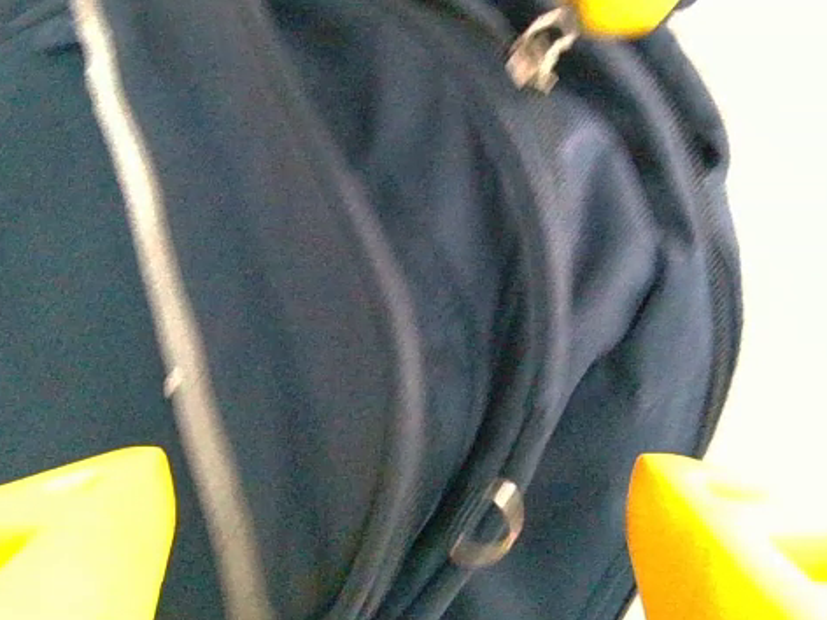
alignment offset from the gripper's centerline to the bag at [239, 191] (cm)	left 4; up 1
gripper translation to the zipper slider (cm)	right 3; up 4; forward 9
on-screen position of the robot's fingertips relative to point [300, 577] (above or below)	above
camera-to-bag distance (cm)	16
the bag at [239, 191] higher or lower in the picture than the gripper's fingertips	higher
